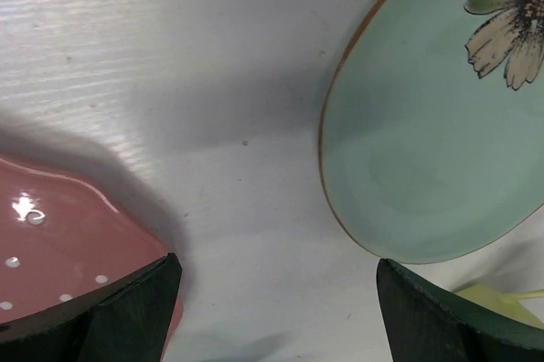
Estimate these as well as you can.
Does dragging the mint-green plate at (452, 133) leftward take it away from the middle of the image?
no
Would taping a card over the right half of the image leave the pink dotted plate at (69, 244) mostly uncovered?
yes
